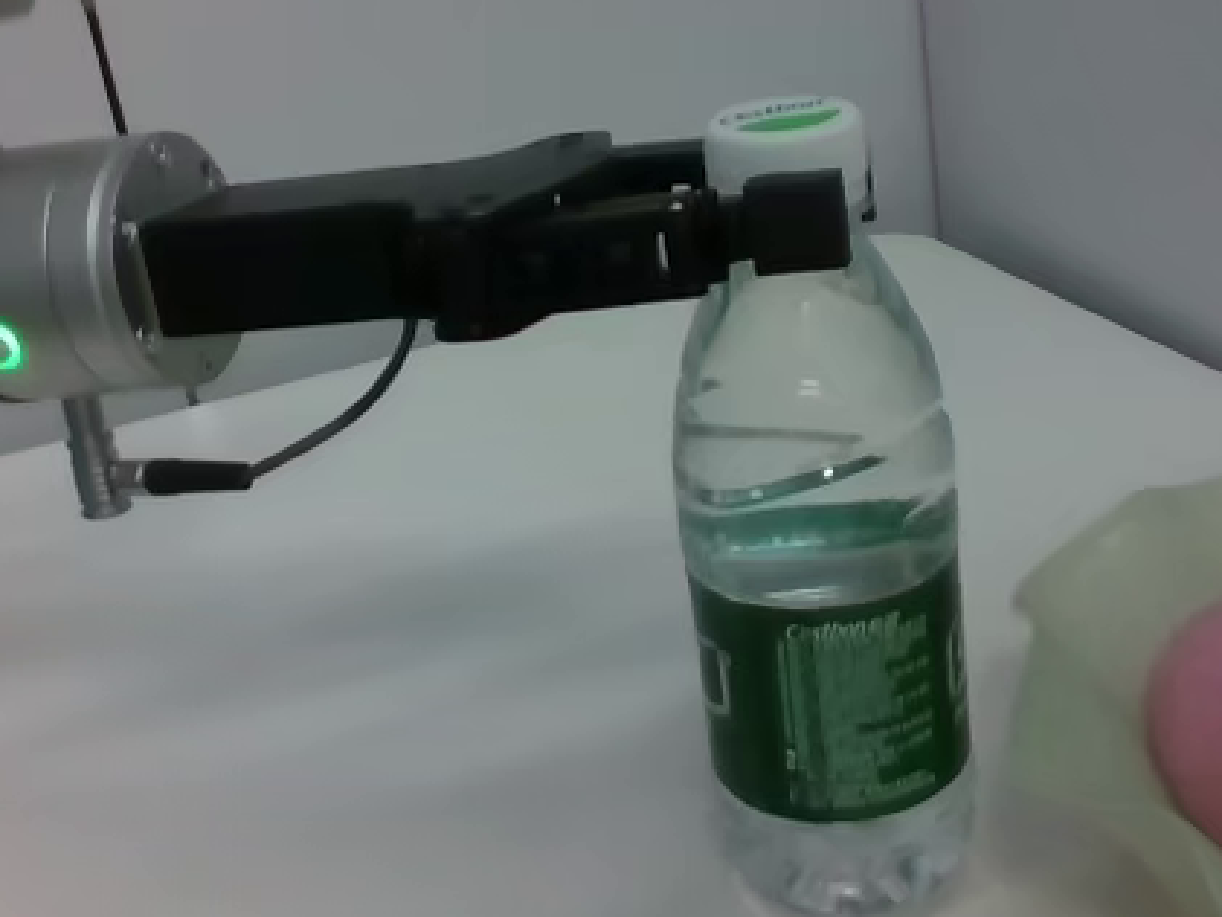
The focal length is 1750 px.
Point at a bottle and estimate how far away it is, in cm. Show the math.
Pixel: (811, 430)
Opposite edges: (680, 517), (952, 501)
Apparent size = √((952 − 680)² + (517 − 501)²) = 272 px
Physical size ≈ 5.9 cm
Distance from the camera = focal length × physical size ÷ apparent size = 1750 × 5.9 ÷ 272 = 38.0 cm
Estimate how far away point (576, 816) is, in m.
0.455
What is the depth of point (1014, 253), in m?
0.811
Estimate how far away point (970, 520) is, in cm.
57.8
